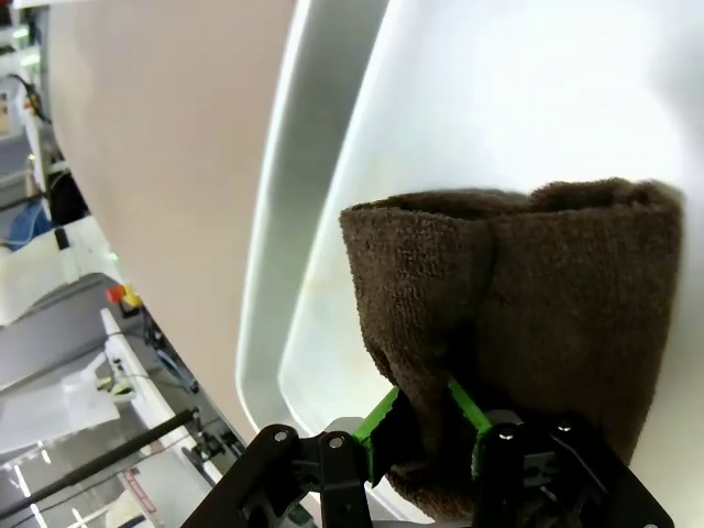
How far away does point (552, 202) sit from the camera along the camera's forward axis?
0.096 metres

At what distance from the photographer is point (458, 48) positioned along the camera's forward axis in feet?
0.343

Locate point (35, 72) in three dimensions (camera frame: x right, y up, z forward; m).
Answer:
(-1.501, 0.988, 1.332)

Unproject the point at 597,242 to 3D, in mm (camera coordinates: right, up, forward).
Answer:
(62, 8, 86)

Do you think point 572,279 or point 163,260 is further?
point 163,260

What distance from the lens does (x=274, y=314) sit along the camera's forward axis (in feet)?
0.706

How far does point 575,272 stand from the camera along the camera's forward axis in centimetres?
9.2

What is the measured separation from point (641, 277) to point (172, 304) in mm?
377

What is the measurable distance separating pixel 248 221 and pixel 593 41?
0.185 m

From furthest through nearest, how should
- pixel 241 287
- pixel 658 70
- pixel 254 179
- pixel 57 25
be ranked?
pixel 57 25
pixel 241 287
pixel 254 179
pixel 658 70

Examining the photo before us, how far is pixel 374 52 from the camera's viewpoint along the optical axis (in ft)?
0.405

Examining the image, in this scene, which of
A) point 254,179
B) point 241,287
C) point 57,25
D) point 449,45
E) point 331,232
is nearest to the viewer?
point 449,45

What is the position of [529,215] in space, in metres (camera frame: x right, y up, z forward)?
(0.048, 0.016, 0.097)

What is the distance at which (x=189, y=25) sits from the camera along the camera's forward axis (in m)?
0.191

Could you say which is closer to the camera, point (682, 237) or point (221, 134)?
point (682, 237)

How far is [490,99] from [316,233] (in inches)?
3.86

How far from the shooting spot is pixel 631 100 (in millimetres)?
77

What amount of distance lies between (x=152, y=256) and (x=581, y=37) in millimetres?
379

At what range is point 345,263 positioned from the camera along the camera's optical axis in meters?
0.173

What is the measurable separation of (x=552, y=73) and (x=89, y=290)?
3545mm

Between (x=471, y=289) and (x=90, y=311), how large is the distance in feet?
11.304

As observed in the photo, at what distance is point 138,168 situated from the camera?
315 millimetres
